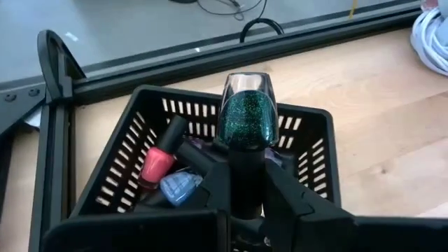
The distance between the lens and the pink-red bottle located at (157, 162) is 0.173 metres.
The range from the camera to the black frame rail located at (57, 140) is 0.194 metres.
From the look of it, the basket located at (315, 151) is 0.168 metres from the camera.
Looking through the camera, the surface at (307, 83) is about 0.262 metres away.
The pink-red bottle located at (157, 162) and the black frame rail located at (57, 140) sit about 0.097 metres from each other.
In camera coordinates, the pale blue bottle located at (180, 189) has a depth of 0.163 metres.
